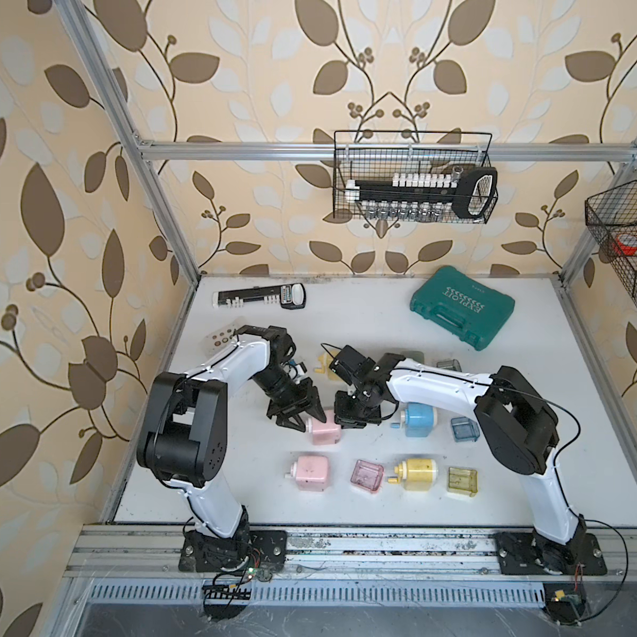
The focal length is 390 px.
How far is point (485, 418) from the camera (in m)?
0.509
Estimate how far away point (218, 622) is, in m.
0.685
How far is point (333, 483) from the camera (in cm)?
83.9
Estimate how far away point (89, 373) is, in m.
0.809
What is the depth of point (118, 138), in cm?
89.4
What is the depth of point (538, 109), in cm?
87.3
